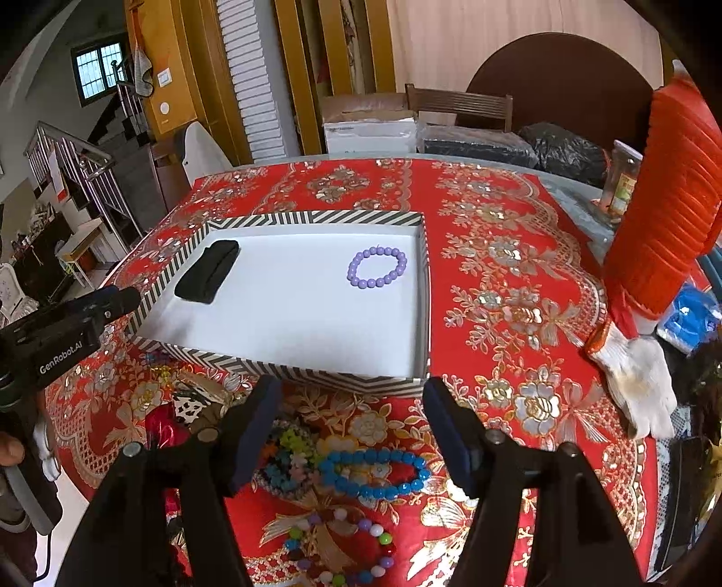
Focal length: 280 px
i need the depth for the spot at pixel column 480, row 146
Looks like 0.562 metres.

Can you tell how far the spot at pixel column 196, row 257 is from the camera?
About 0.370 metres.

In terms of depth, which comes first from the camera: the spot at pixel column 445, row 202 or the spot at pixel column 307, row 457?
That's the spot at pixel column 307, row 457.

Is the spot at pixel column 547, row 180 less than 0.3 metres out from the lens? Return a boolean.
False

